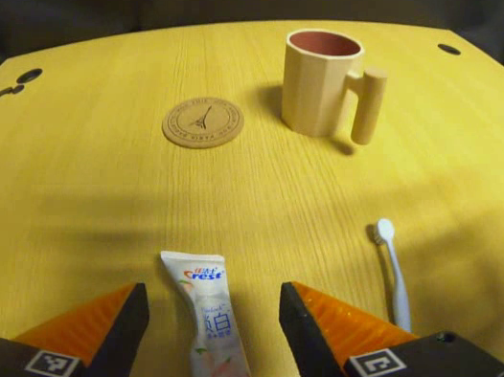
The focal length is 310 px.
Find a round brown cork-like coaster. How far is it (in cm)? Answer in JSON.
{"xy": [203, 123], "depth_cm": 34.5}
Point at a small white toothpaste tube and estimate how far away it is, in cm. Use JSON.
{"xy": [195, 269], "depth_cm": 19.4}
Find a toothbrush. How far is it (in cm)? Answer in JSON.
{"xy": [382, 231], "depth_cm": 20.6}
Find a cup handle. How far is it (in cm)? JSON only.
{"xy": [365, 82], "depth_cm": 22.1}
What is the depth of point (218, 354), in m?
0.144
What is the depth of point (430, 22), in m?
0.528
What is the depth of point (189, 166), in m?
0.302
